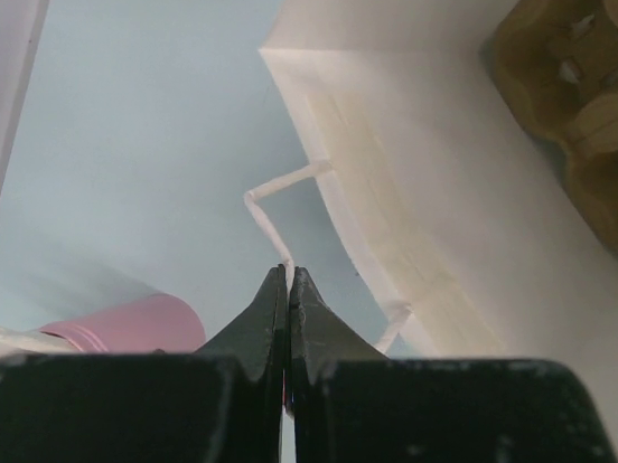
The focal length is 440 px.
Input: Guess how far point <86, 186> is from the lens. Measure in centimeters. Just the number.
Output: 49.6
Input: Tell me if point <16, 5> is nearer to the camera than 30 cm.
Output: no
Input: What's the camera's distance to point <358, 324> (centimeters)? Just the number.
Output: 41.8
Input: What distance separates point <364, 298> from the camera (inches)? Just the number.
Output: 16.3
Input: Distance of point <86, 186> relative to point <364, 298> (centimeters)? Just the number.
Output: 34.1
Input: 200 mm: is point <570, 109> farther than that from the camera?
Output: yes
